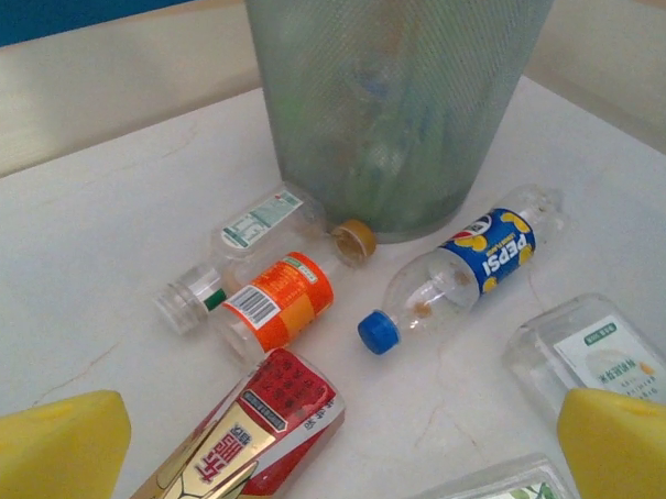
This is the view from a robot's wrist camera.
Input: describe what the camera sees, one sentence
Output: Several empty plastic bottles and a red and gold carton lie on a pale surface around a mesh bin, with two yellow gripper fingers at the lower edges.
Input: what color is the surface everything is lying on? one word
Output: White
Input: depth of the Pepsi bottle at pixel [468, 268]
In centimeters, please.
Output: It's roughly 34.4 centimeters from the lens.
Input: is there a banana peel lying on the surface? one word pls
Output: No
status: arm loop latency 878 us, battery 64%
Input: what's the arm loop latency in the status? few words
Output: 878 us
